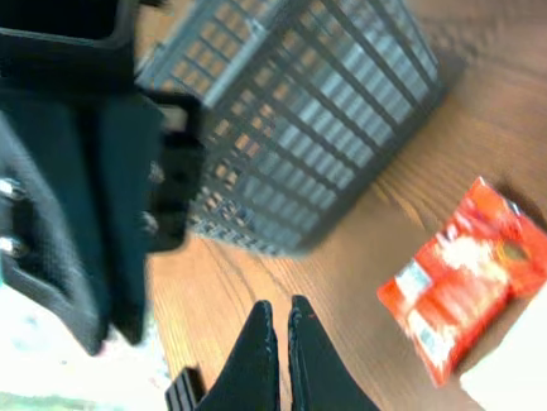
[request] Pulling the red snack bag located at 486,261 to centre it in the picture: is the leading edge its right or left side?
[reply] Left
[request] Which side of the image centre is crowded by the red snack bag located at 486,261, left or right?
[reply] Right
